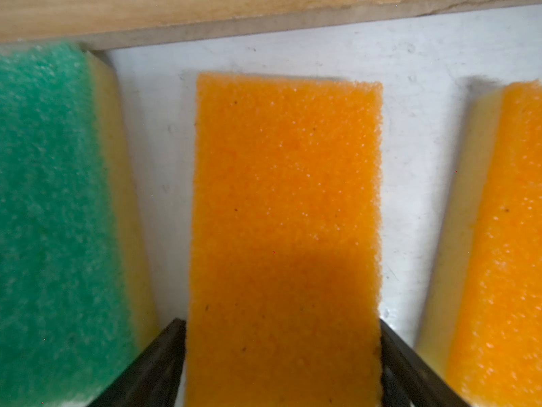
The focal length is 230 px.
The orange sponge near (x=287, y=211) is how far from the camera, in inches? around 3.2 inches
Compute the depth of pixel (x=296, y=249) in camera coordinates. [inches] around 3.2 inches
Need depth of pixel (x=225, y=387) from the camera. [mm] around 79 millimeters
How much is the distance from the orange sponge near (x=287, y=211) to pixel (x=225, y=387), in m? around 0.059 meters
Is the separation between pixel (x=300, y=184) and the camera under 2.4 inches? no
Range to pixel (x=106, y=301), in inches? around 3.2 inches
